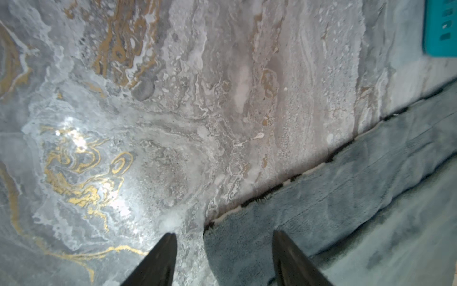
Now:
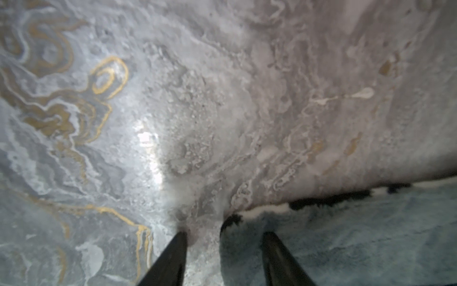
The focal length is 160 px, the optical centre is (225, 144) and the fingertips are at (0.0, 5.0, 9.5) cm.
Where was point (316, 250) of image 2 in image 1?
[268, 231]
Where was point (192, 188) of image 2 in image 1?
[179, 214]
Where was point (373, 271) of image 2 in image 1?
[305, 233]
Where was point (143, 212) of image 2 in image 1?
[149, 241]
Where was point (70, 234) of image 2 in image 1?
[94, 277]
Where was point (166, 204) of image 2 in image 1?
[164, 230]
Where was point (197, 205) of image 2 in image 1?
[185, 224]
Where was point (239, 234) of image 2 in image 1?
[213, 233]
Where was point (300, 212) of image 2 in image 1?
[247, 207]
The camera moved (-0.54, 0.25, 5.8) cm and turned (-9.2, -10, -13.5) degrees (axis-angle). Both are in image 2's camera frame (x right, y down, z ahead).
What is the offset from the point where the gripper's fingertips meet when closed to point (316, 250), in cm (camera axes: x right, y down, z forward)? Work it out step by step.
In image 1: (268, 231)
Lens distortion: small
Corrected for the turn = (268, 231) rotated by (9.2, 10, 13.5) degrees = (276, 214)
Parallax in x = 276 - 316 = -40 px
Pixels from centre = 276 - 225 = 51 px
Depth = (focal length × move right - pixels from centre × move ahead) / parallax = (160 × (-0.54) - 51 × 5.8) / (-40) = (-86.4 - 295.8) / (-40) = -382.2 / (-40) = 9.6 cm
Right of the camera ≈ 5.5 cm
Down from the camera ≈ 6.0 cm
From the fingertips = (right, down, depth) - fingertips = (5.5, 6.0, 9.6) - (0.0, 5.0, 9.5) = (5.5, 1.0, 0.1) cm
If I closed now, would that point be between the fingertips? no
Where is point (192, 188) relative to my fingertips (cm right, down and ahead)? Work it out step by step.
In image 1: (179, 214)
Lens distortion: small, but non-square pixels can throw off triangulation
Depth by eye ≈ 8.0 cm
Right of the camera = (x - centre x) × depth / focal length = (192 - 225) × 8.0 / 160 = -1.6 cm
Down from the camera = (y - centre y) × depth / focal length = (188 - 144) × 8.0 / 160 = 2.2 cm
From the fingertips = (right, down, depth) - fingertips = (-1.6, 2.2, 8.0) - (0.0, 5.0, 9.5) = (-1.6, -2.8, -1.5) cm
If I closed now, would that point be between the fingertips? no
